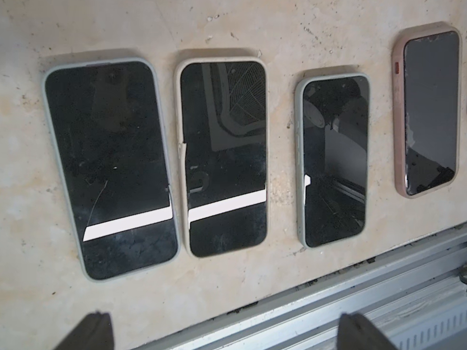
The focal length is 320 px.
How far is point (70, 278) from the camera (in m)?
0.237
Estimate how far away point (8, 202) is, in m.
0.215
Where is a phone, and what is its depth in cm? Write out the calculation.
Location: (100, 97)
Edges: (96, 62), (127, 272)
Apparent size = sqrt((127 - 96)^2 + (272 - 62)^2) = 212 px
True size: about 14.6 cm
Depth = focal length * true size / apparent size = 320 * 14.6 / 212 = 22.0 cm
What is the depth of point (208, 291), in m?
0.277
